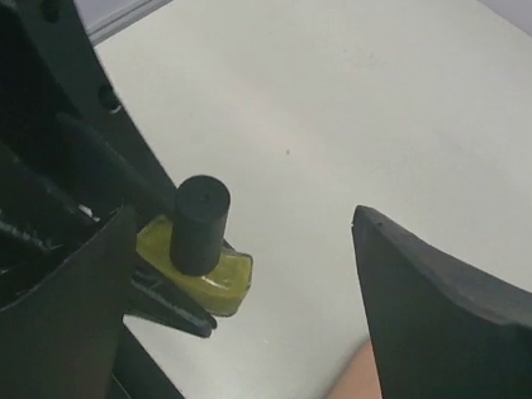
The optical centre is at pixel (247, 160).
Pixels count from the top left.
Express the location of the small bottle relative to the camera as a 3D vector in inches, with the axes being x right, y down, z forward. (-0.7, 1.0, 5.7)
